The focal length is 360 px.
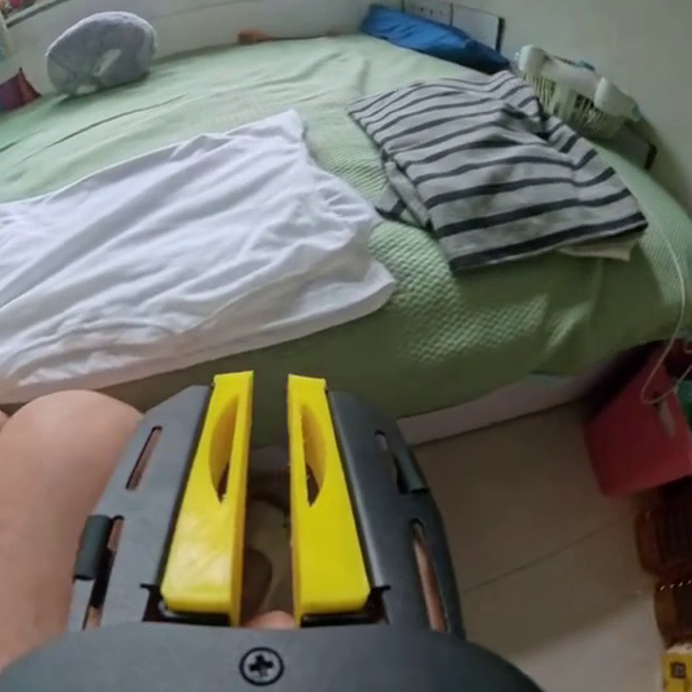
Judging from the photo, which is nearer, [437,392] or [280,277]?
[280,277]

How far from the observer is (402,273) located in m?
0.341

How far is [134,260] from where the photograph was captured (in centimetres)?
31.6

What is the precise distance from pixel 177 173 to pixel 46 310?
0.808 ft

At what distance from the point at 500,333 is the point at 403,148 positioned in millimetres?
248

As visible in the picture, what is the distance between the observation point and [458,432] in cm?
74.8

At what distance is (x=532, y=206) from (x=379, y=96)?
325 mm

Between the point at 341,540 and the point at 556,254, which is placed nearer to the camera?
the point at 341,540

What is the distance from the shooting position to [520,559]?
0.615 meters

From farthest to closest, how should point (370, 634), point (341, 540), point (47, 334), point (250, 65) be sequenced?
point (250, 65), point (47, 334), point (341, 540), point (370, 634)

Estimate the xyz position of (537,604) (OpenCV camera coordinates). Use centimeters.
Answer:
(40.9, 48.7, 56.2)

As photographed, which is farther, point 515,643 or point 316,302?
point 515,643

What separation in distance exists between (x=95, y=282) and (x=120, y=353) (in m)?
0.091

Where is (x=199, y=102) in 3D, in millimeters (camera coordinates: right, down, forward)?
(-277, -518, 627)

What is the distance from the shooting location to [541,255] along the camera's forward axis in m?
0.361

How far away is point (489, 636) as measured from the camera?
20.64 inches

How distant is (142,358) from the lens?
0.277m

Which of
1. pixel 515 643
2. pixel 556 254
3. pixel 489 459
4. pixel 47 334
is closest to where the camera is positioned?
pixel 47 334

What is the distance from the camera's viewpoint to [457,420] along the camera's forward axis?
698 mm

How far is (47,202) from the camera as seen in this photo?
413mm

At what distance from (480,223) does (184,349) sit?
1.004 feet

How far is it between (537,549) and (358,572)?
784 mm

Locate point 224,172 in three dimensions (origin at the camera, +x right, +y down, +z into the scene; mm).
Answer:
(-145, -224, 417)
